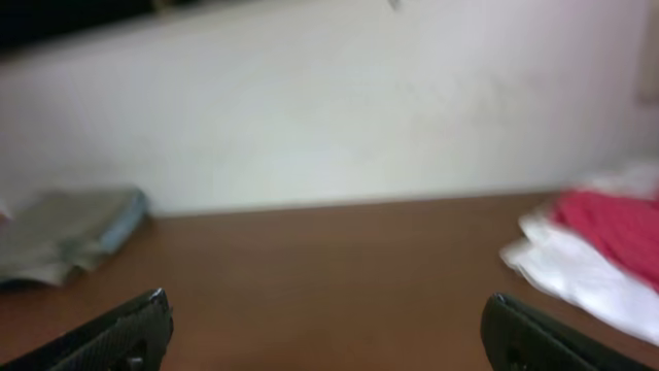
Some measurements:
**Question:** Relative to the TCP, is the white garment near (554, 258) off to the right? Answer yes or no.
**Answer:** Yes.

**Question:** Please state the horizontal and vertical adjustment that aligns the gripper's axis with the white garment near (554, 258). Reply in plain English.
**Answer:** It's 251 millimeters to the right and 156 millimeters down.

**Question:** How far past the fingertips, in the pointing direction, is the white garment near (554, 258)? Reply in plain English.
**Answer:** 230 millimeters in the pointing direction.

